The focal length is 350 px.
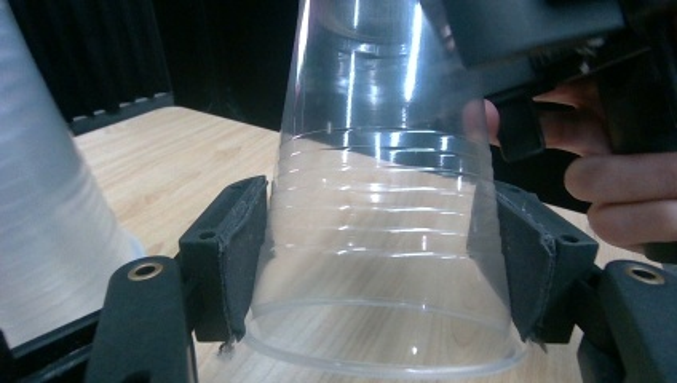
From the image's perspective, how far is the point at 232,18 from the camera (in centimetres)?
115.8

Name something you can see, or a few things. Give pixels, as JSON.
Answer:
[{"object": "single clear cup", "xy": [382, 216]}]

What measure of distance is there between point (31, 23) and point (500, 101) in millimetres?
2106

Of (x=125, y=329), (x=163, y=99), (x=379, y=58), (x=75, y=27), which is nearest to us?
(x=125, y=329)

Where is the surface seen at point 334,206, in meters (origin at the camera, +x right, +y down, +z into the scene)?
(0.000, 0.003, 0.071)

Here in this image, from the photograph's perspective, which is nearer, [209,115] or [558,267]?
[558,267]

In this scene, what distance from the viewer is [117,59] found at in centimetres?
185.1

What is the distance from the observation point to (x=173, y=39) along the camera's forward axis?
1.270 m

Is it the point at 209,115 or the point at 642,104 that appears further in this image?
the point at 209,115

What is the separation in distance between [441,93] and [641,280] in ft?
0.164

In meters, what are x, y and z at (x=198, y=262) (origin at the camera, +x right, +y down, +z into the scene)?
(-0.028, 0.014, 0.070)

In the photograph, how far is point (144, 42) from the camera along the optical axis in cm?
192.5

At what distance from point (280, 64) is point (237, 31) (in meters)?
0.191

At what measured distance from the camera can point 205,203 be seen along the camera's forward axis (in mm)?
311

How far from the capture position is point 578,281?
0.068 metres

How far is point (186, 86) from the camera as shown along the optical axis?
1.368 metres

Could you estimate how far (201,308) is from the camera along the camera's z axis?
0.071m
